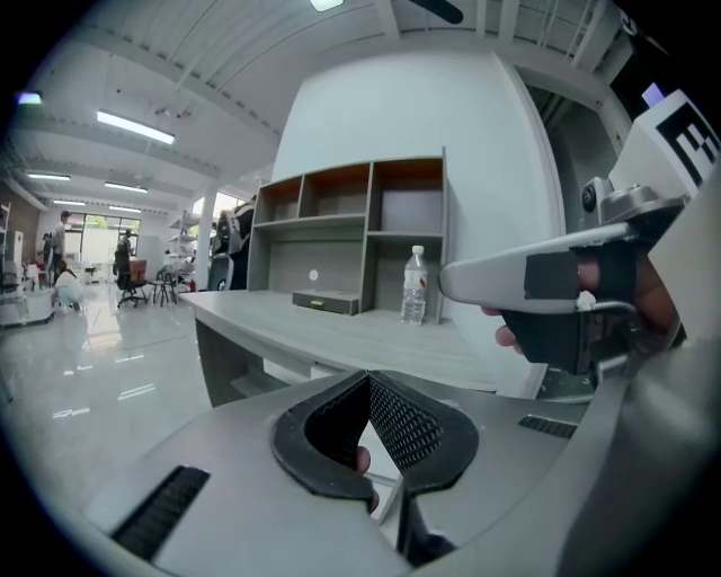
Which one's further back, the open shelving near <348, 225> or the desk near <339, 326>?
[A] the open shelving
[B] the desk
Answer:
A
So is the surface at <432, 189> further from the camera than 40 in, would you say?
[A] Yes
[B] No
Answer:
B
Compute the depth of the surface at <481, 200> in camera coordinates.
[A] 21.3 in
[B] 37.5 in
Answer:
A
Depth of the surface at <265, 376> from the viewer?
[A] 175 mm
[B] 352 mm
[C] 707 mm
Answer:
C
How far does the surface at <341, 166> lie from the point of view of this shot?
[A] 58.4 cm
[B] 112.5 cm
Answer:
A
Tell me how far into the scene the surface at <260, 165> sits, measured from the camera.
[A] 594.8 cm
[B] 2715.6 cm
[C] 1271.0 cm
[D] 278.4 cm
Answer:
D
